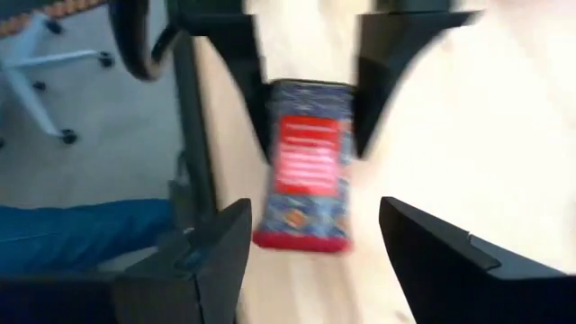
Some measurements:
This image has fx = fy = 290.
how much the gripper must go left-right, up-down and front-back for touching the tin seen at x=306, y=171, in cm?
0.1 left; 0.6 up; 2.7 forward
